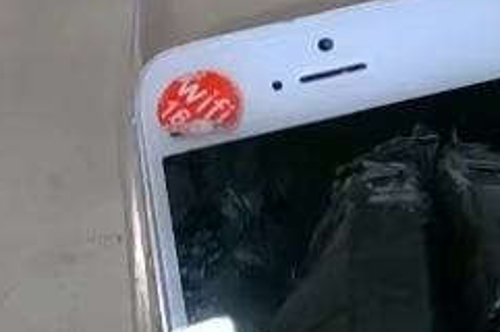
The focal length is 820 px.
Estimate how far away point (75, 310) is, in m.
0.106
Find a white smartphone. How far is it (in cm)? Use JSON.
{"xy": [254, 117], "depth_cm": 11.2}
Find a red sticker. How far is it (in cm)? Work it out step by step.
Location: (202, 100)
Edges: (158, 105), (240, 98)
Apparent size = √((240 - 158)² + (105 - 98)²) = 82 px
Actual size ≈ 1.1 cm
Distance from the camera = focal length × actual size / apparent size = 820 × 1.1 / 82 = 11.0 cm
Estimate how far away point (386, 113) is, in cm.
11.2
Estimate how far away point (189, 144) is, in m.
0.111
